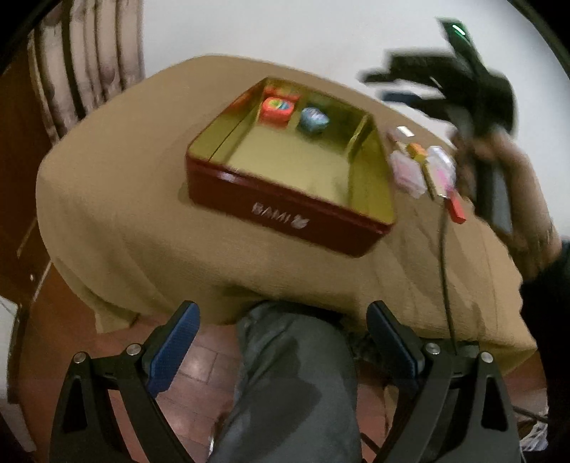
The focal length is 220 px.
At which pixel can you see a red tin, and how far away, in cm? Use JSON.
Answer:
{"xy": [285, 210], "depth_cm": 18.6}

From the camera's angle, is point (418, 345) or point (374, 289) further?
point (374, 289)

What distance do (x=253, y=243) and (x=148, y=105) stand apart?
1.153 feet

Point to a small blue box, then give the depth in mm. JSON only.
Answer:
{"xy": [314, 119], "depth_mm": 299}

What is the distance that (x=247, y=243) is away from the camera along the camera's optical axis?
0.658 ft

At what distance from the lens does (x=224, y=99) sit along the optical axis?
33.5cm

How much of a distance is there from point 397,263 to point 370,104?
0.49 m

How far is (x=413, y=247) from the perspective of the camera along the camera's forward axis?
0.785 ft

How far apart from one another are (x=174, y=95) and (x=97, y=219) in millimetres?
300

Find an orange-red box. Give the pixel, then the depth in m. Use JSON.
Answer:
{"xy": [277, 109], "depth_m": 0.304}

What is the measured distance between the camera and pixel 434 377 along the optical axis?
5.0 centimetres

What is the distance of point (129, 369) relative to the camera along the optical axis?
0.176 ft

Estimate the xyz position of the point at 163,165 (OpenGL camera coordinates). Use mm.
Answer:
(-146, 96, -227)

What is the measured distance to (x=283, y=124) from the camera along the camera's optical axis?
1.046 ft

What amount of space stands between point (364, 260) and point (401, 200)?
0.13 m

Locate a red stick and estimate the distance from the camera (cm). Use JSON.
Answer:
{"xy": [456, 210], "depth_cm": 28.7}

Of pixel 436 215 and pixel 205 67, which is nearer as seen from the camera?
pixel 436 215

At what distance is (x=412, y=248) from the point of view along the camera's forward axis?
0.783ft

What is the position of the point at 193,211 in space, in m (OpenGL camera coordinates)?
(-0.090, 0.033, -0.205)

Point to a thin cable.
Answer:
[443,278]

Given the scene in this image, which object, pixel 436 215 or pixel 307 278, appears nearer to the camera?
pixel 307 278

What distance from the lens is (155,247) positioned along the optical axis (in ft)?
0.62
